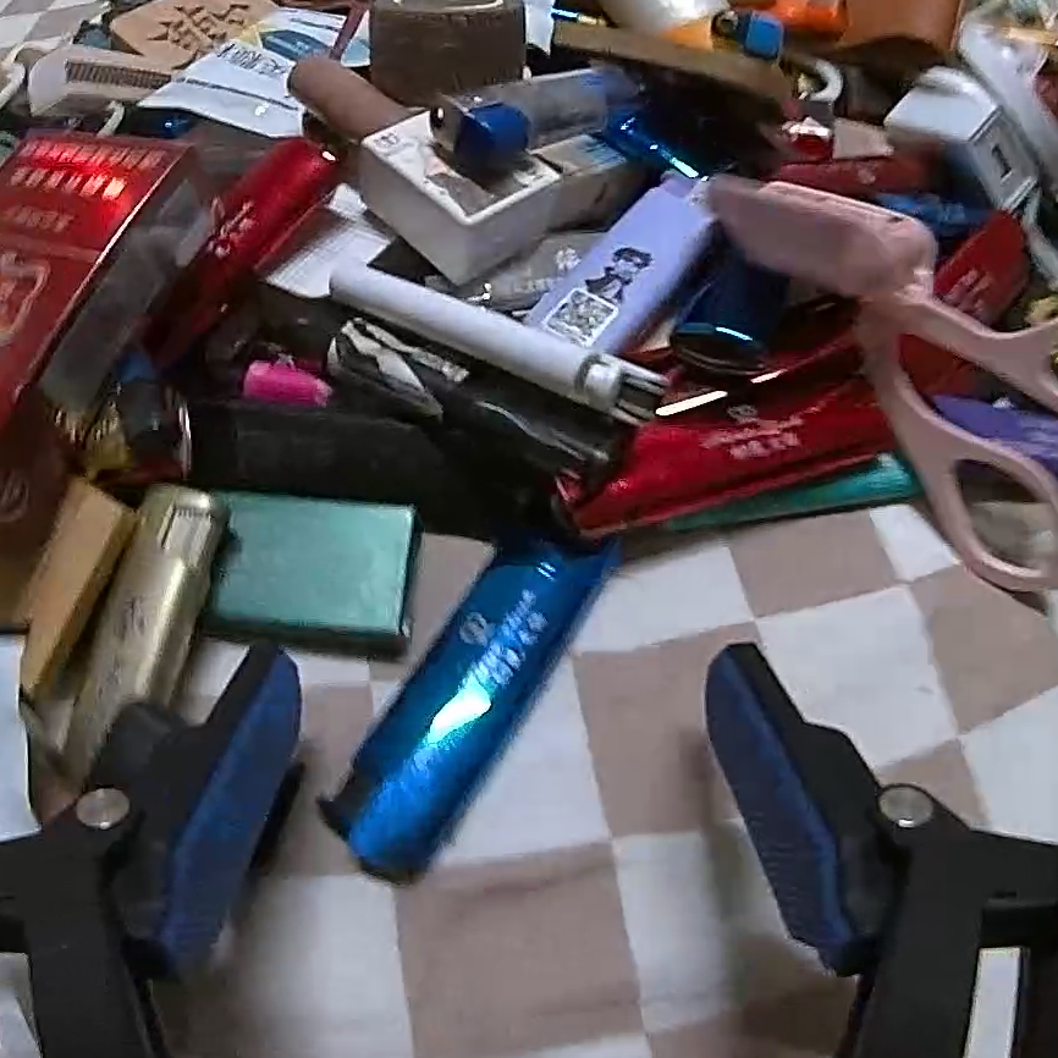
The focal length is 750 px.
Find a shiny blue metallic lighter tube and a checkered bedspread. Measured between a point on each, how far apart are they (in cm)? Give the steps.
Shiny blue metallic lighter tube: pixel (473, 689), depth ≈ 13.2 cm
Checkered bedspread: pixel (580, 1020), depth ≈ 10.1 cm
Gap across the image ≈ 5.6 cm
Depth gap = 13.2 - 10.1 = 3.1 cm
Total distance = √(gap across the image² + depth gap²) = √(5.6² + 3.1²) = 6.4 cm
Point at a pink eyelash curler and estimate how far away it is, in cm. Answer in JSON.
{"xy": [853, 248], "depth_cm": 13.7}
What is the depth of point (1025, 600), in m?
0.145
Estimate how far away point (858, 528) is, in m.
0.159
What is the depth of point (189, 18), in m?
0.245
